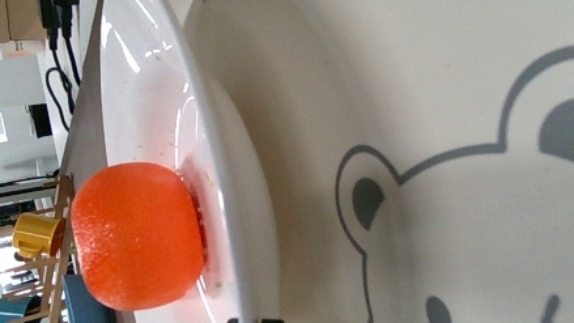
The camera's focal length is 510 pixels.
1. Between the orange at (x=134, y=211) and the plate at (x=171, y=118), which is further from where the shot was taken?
The plate
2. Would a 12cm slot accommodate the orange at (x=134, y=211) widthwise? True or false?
True
